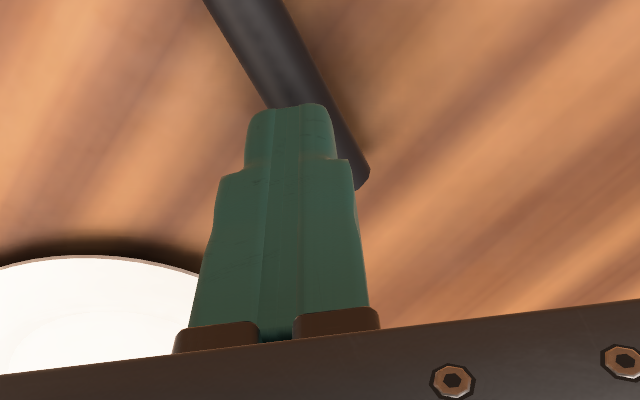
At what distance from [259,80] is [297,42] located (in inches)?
0.61

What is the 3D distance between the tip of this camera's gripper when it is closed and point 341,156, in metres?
0.03

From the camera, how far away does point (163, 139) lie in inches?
7.77

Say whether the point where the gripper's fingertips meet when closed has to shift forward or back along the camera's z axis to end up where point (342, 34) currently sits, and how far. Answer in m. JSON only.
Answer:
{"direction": "forward", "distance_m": 0.025}

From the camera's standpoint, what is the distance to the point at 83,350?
25.1 centimetres

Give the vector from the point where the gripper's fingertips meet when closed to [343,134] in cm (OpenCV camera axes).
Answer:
(1.4, -0.8, 2.8)

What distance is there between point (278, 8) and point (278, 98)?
2.5cm

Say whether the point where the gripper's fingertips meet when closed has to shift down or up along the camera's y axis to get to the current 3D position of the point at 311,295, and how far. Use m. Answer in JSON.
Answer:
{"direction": "down", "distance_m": 0.027}

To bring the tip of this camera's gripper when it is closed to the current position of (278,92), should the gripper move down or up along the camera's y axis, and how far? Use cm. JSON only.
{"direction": "up", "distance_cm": 1.9}

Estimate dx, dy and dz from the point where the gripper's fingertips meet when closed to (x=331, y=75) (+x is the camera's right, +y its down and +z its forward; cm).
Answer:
(1.0, -2.8, 3.3)

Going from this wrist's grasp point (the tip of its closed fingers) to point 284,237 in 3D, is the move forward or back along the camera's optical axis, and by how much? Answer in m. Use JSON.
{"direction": "back", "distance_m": 0.052}

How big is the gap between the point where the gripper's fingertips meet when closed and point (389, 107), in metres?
0.05

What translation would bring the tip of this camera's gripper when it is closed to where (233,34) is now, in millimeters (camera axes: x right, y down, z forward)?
(-18, -33, 5)

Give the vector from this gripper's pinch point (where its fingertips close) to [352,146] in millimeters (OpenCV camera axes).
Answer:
(17, -5, 31)

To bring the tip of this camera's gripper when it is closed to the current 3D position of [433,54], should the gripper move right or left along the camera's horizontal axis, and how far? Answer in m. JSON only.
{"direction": "right", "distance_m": 0.042}

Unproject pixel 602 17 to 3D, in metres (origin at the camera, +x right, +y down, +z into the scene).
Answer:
(0.087, -0.056, 0.177)

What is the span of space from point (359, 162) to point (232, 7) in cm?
6.3

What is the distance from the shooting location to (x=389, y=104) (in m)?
0.19

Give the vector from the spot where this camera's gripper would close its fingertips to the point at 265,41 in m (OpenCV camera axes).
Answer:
(-0.009, -0.031, 0.006)

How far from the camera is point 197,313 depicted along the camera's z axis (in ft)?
0.29
